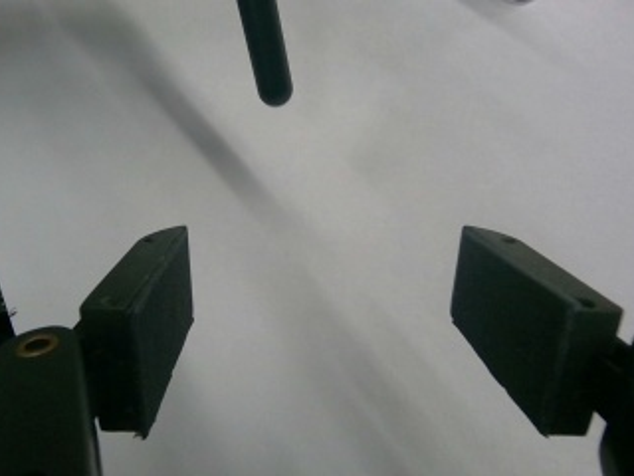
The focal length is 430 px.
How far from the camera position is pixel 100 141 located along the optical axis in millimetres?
206

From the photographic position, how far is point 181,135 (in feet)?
0.677

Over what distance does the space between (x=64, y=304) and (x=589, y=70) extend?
0.264 meters

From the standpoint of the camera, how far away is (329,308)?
16.8 centimetres

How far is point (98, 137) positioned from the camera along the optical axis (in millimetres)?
208

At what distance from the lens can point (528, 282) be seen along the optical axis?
8.0cm

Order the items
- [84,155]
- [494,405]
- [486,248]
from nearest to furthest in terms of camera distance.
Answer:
1. [486,248]
2. [494,405]
3. [84,155]

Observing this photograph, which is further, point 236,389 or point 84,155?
point 84,155

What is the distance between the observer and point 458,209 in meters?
0.185

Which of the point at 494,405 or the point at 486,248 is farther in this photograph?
the point at 494,405

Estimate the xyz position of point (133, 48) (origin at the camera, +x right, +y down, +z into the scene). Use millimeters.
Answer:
(-104, -107, 235)

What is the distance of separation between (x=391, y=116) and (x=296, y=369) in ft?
0.411

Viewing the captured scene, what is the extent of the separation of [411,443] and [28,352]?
125 millimetres

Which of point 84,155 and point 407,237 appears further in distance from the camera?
point 84,155

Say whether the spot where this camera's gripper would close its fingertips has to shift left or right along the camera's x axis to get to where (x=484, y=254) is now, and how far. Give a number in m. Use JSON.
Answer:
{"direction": "right", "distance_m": 0.035}

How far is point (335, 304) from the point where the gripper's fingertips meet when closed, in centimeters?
5.9

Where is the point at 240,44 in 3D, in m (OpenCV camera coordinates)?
(-0.042, -0.106, 0.233)

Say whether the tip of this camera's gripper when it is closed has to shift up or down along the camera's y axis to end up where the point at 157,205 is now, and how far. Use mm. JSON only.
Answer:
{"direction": "up", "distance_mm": 21}

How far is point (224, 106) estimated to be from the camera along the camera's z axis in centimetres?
21.4

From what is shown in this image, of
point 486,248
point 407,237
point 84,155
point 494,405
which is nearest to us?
point 486,248

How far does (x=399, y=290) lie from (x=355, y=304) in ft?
0.059

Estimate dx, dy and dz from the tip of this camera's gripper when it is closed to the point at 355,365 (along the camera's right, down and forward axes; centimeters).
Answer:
(1.4, 4.0, 4.5)

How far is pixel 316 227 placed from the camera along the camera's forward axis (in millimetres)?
183

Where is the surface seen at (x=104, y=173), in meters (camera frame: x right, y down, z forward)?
(-0.102, -0.031, 0.198)

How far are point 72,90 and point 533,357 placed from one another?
246mm

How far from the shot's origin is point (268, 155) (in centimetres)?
20.0
